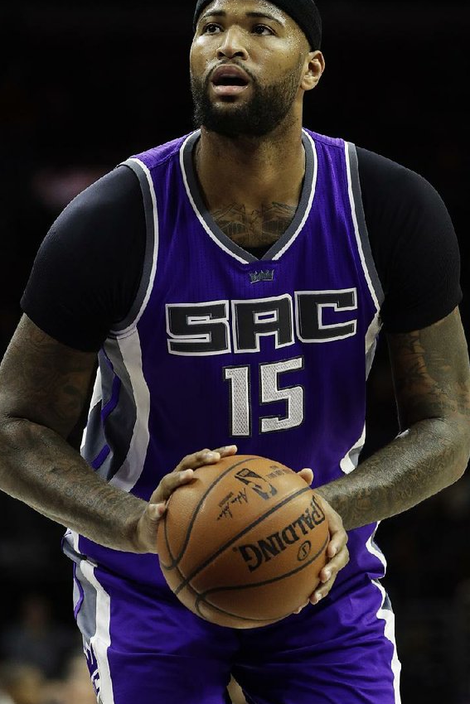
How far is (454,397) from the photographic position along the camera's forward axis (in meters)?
7.46

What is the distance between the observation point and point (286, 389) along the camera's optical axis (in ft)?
23.7

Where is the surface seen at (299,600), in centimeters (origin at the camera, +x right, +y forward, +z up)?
(14, 643, -54)

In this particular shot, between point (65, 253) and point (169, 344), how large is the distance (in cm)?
35

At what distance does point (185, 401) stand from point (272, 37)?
0.90 metres

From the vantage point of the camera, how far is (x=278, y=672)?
720 cm

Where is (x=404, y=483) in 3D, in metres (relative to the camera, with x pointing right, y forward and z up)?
(0.41, 7.12, -0.32)

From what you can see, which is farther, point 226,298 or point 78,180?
point 78,180

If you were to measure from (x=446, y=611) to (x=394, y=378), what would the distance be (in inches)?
702

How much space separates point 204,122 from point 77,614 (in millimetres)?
1362

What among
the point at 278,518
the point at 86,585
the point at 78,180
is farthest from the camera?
the point at 78,180

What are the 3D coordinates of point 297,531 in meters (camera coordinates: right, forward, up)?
(0.13, 6.29, -0.38)

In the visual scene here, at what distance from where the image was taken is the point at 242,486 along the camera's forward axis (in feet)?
21.0

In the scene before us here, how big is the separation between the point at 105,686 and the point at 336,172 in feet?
4.69

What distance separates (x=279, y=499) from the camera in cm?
636

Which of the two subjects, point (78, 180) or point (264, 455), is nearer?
point (264, 455)

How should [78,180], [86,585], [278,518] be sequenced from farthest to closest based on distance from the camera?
1. [78,180]
2. [86,585]
3. [278,518]

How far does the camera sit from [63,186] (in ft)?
115

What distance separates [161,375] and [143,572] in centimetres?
49

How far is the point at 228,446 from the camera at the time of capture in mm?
7001

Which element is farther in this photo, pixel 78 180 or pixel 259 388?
pixel 78 180

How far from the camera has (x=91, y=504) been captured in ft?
22.4

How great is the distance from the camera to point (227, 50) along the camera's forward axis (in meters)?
7.00
